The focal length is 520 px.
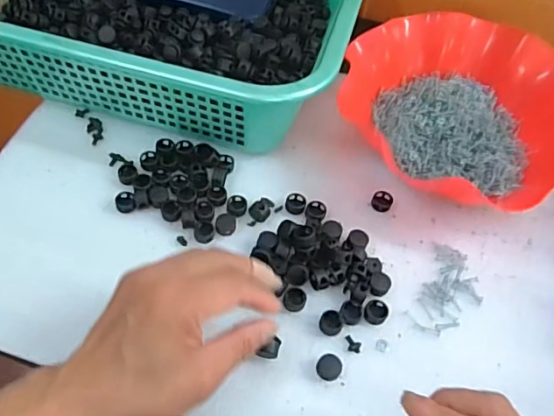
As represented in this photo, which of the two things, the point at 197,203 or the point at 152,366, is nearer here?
the point at 152,366

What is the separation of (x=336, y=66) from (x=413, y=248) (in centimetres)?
16.2

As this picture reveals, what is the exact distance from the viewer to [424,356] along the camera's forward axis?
1.271 ft

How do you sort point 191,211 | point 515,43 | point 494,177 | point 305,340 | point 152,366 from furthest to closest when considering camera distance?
point 515,43, point 494,177, point 191,211, point 305,340, point 152,366

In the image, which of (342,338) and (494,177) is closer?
(342,338)

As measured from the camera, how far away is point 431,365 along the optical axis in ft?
1.262

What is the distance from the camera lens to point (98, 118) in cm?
47.9

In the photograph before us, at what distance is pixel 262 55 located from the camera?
479 mm

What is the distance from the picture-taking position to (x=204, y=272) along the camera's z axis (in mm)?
290

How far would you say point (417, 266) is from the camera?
428 millimetres

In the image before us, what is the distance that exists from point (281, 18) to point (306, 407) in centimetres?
38.6

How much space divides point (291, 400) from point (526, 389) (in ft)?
0.548

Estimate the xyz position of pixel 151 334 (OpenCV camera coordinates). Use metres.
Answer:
(-0.064, 0.065, 0.261)

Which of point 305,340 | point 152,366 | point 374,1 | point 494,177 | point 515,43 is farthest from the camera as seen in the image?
point 374,1

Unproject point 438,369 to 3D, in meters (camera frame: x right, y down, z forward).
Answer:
(0.116, 0.116, 0.384)

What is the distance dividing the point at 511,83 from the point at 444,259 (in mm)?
213

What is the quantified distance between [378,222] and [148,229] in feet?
0.639

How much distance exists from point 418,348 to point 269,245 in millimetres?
133

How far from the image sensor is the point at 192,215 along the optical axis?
418 millimetres

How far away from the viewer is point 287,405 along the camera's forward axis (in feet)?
1.169

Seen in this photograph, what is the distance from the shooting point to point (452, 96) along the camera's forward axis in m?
0.504

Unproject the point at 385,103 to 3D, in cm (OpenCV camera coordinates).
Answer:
(10.4, -10.1, 50.9)

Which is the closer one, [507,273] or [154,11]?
[507,273]
